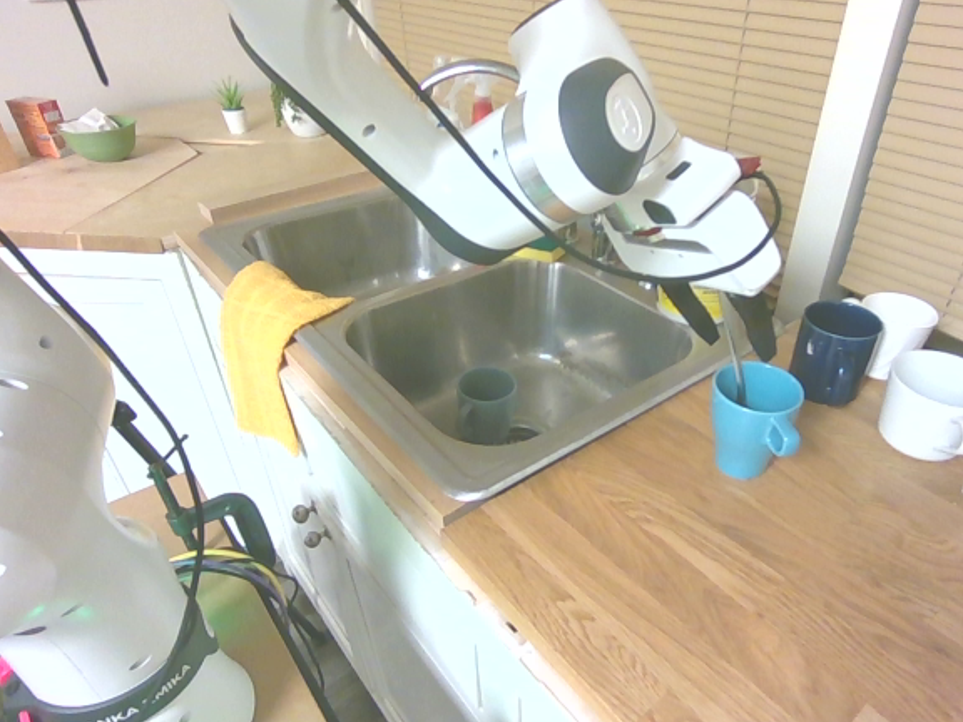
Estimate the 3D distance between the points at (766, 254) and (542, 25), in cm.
23.3
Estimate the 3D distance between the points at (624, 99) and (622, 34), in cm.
9.1
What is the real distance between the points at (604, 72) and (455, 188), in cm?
12.6
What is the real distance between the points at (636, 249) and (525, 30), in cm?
22.9
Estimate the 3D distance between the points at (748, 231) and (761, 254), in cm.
2.2
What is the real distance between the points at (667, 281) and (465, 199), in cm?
25.4
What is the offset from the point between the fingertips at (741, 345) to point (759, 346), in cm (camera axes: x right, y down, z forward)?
-0.1, 0.5, -5.5
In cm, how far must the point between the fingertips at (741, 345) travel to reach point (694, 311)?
5.7
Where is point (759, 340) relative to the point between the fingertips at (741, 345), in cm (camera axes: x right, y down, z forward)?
-0.3, -0.1, -6.0
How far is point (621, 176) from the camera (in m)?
0.432
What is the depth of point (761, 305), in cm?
56.8
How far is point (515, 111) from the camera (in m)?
0.436
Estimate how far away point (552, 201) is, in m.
0.446
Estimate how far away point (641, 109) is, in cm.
44.5
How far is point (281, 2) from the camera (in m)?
0.326
